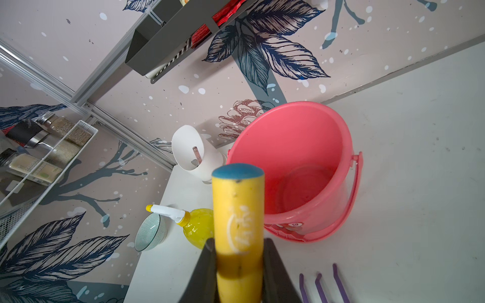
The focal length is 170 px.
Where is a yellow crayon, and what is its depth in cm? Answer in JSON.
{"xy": [238, 179], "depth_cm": 7.1}
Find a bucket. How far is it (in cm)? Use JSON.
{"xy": [297, 141], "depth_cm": 37.3}
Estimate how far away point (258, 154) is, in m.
0.368
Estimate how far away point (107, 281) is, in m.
0.559
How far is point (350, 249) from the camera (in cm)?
30.2
